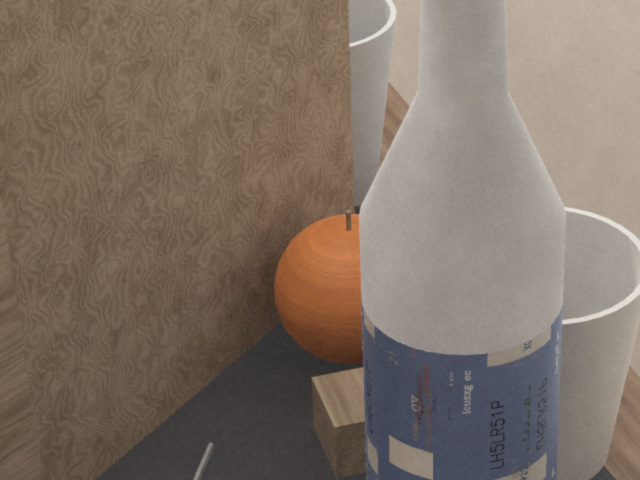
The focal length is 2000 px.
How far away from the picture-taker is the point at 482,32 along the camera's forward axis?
2.230ft

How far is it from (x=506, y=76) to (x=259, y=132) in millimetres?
254

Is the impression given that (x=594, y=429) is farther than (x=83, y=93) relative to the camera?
Yes

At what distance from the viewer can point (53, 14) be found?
0.79 metres

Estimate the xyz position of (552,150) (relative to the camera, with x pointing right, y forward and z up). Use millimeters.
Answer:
(190, 1636, 73)

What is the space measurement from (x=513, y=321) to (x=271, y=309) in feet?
0.94

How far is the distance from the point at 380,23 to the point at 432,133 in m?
0.38

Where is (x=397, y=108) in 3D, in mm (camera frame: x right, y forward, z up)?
(46, 1184, 78)

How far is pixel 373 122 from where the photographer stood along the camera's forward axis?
1065 millimetres

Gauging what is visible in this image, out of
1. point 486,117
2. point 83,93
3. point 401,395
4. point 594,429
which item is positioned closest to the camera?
point 486,117

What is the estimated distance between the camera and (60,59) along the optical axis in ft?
2.62

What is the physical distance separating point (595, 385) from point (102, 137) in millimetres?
233

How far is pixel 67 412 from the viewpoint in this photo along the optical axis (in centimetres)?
87.3

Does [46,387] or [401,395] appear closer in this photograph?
[401,395]

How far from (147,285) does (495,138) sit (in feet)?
0.81

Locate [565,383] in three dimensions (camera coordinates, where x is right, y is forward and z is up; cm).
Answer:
(10.3, 84.4, -6.0)

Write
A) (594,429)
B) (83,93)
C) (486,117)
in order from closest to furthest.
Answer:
1. (486,117)
2. (83,93)
3. (594,429)

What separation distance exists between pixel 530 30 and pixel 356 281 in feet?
2.42

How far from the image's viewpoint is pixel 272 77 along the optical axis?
3.053 ft

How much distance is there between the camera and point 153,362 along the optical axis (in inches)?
36.12

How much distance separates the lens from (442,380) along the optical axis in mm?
732

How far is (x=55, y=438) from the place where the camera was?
2.857ft
